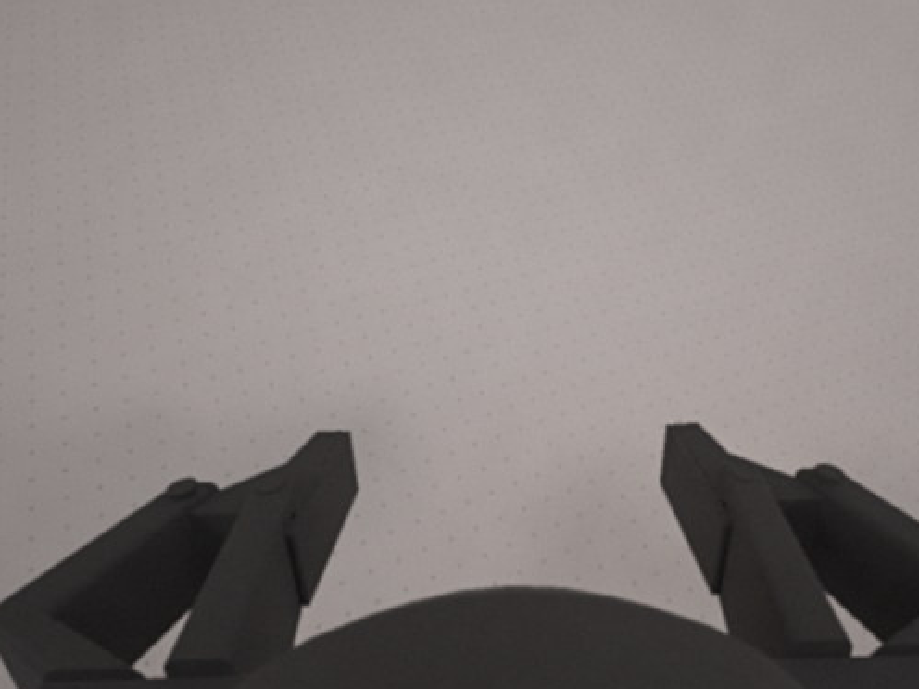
Project the fingertip-to-point at (419, 525) vector onto the approach axis: how long is it?
The axial distance from the jaws to the point at (419, 525) is 39 millimeters.
how much sideways and how much vertical for the gripper to target the point at (419, 525)
The alignment correction needed for the point at (419, 525) in the tool frame is 30 millimeters to the left and 54 millimeters down.
How far ahead along the tool axis is the point at (545, 230) from the TCP?
The approach depth from the fingertips to the point at (545, 230) is about 134 millimeters.
how much do i slide the jaws over and up or down so they're lined up on the point at (545, 230)
To aim the arm at the point at (545, 230), jog it 18 millimeters to the right and 29 millimeters up.
